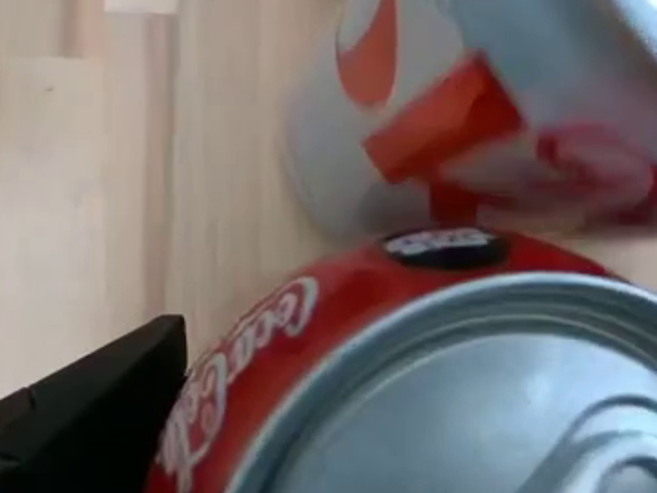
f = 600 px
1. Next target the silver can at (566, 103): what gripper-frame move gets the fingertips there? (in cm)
right: 1.5 cm; up: 4.7 cm; back: 3.2 cm
